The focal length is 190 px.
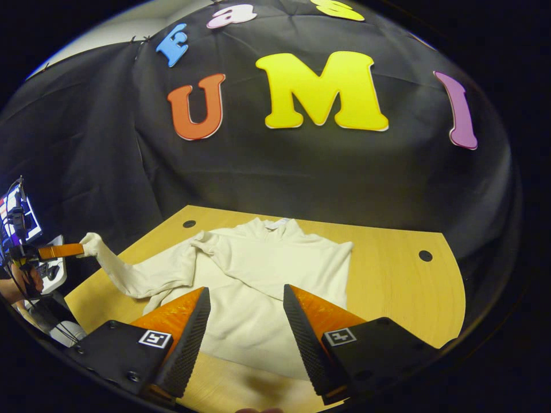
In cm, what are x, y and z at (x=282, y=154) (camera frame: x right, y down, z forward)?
(2.4, -18.6, 55.8)

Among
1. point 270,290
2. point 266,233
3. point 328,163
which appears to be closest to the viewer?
point 270,290

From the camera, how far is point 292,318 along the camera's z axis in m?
0.111

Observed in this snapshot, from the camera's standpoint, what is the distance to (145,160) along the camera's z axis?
2.435 ft

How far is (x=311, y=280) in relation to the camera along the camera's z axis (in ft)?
1.292

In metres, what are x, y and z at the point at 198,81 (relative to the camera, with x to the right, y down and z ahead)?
(-0.256, -0.535, 0.486)

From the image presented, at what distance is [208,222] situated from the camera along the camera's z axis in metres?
0.682

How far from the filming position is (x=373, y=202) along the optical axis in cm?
53.6

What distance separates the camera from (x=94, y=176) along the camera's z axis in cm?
63.6

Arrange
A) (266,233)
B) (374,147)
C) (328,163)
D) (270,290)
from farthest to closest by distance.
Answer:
(266,233) > (328,163) > (374,147) > (270,290)

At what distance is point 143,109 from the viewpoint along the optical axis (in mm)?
585

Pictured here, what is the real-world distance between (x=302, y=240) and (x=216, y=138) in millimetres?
494

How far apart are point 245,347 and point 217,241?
1.259ft

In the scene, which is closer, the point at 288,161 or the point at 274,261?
the point at 274,261

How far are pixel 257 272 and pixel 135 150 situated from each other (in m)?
0.871

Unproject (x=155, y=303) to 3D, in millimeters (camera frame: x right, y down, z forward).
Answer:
(-261, 253, 295)

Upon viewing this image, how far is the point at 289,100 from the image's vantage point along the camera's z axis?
454mm

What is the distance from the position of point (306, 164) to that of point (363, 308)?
470 millimetres

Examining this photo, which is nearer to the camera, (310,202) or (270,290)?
(270,290)

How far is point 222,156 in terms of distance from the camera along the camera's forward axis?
0.628 m

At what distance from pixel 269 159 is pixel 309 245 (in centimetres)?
32.7

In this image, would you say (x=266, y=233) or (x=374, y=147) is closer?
(x=374, y=147)

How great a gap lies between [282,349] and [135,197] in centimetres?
97.1
